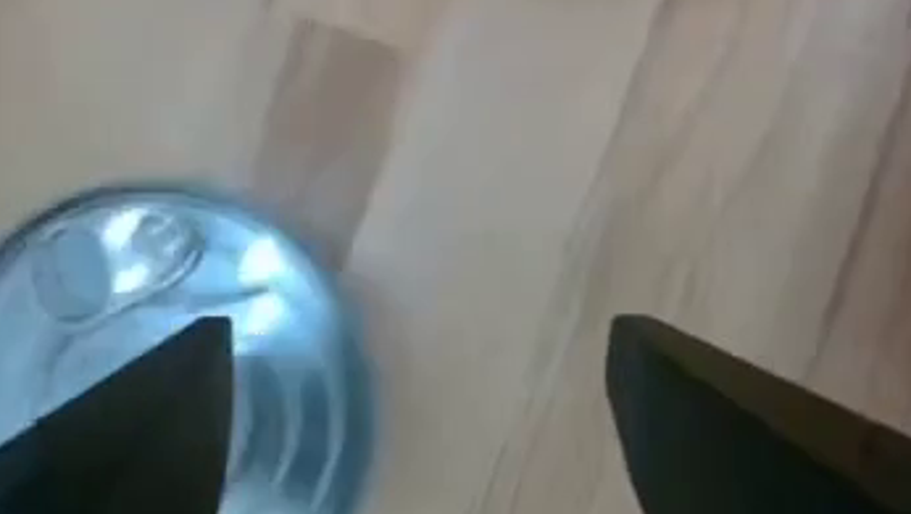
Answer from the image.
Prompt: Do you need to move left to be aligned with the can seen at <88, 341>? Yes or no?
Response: yes

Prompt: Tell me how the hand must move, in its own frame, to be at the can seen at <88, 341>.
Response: left: 2.5 inches / down: 1.1 inches / forward: 2.1 inches

